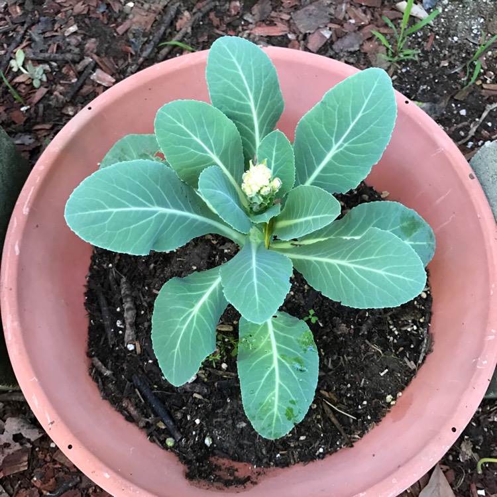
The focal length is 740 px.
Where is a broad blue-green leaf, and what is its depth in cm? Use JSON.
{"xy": [140, 209], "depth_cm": 63.2}
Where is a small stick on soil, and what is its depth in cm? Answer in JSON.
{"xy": [128, 312], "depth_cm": 75.7}
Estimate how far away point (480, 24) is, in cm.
96.2
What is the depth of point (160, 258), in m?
0.780
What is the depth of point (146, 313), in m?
0.760
